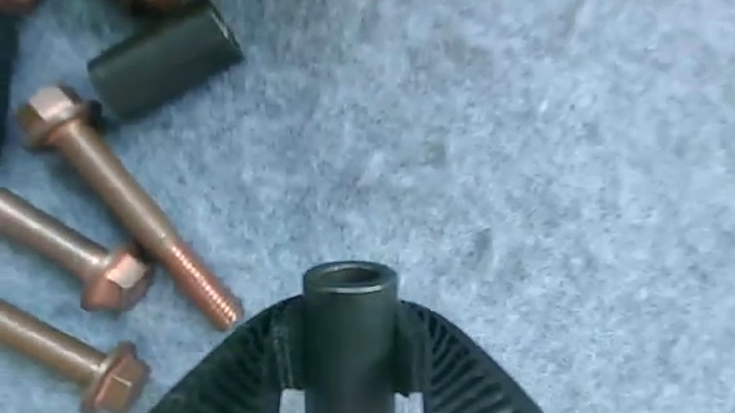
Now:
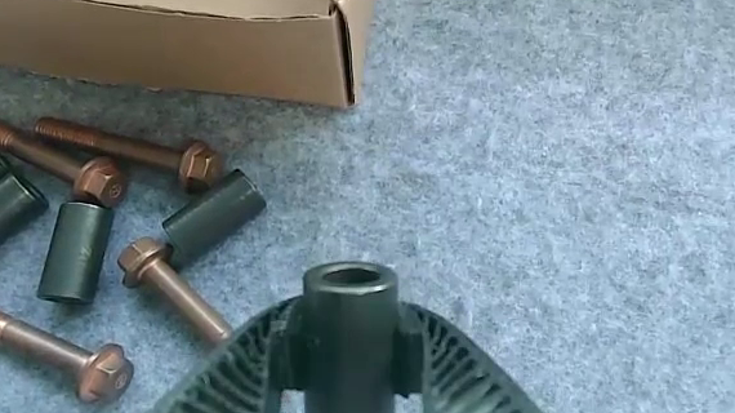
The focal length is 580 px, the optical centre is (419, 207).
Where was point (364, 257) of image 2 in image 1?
[372, 153]
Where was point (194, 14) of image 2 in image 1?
out of view
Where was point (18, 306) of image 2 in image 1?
out of view
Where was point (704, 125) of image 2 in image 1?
out of view
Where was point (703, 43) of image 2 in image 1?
out of view
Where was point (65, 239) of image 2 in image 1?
out of view
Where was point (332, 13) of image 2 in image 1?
out of view
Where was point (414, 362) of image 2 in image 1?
on the gripper
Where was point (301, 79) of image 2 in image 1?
out of view
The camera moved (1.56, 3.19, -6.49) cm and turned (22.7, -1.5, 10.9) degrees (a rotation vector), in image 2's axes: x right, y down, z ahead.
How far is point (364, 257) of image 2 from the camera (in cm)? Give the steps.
In image 1: (372, 153)
Lens distortion: small
Without the rotation = (372, 153) rotated by (-22.7, 1.5, -10.9) degrees = (399, 396)
Disparity in y = 396 − 257 = 139 px
Pixels from centre = 396 − 207 = 189 px
Depth = (focal length × move down − pixels from centre × move ahead) ÷ disparity = (580 × 3.19 − 189 × (-6.49)) ÷ 139 = (1850.2 − (-1226.61)) ÷ 139 = 3076.81 ÷ 139 = 22.1 cm
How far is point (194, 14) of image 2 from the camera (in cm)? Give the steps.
In image 1: out of view, so can't triangulate
Estimated depth ≈ 18.2 cm
